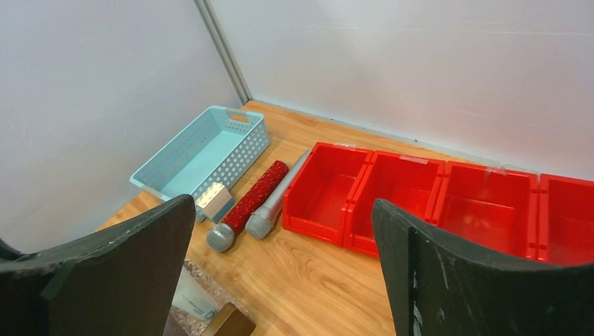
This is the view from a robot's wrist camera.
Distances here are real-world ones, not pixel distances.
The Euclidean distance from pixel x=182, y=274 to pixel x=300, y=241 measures 9.1 in.
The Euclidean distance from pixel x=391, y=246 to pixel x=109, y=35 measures 31.3 in.
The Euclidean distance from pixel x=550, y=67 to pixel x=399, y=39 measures 8.8 in.
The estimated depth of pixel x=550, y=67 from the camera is 16.3 in.
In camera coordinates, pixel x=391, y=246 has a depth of 4.6 in.
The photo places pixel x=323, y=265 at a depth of 19.9 in.
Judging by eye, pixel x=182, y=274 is 14.9 in from the camera.
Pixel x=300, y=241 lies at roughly 21.7 in from the camera.
